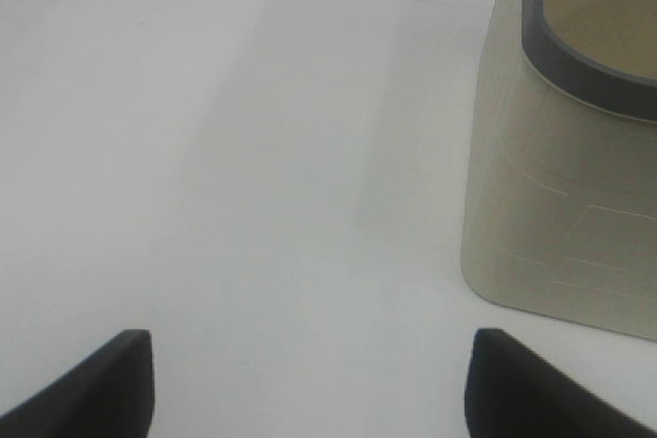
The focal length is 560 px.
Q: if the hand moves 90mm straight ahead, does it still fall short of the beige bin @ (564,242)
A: yes
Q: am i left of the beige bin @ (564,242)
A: yes
